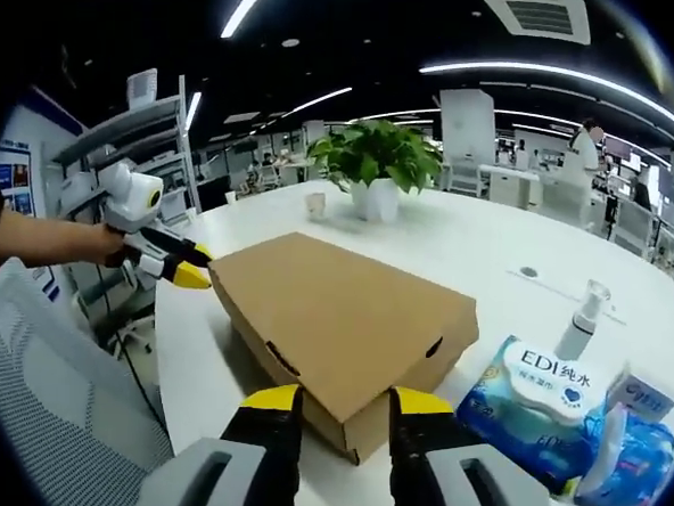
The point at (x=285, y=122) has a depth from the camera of 579.2 centimetres.
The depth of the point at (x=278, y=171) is 587.7 centimetres.
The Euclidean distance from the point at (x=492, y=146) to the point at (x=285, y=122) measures 518.7 centimetres.
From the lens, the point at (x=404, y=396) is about 9.0 centimetres away.
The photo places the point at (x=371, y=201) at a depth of 67.2 centimetres.
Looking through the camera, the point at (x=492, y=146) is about 412.5 centimetres away.
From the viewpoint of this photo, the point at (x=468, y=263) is 41.7 centimetres away.
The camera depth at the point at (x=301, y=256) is 27.2 centimetres.
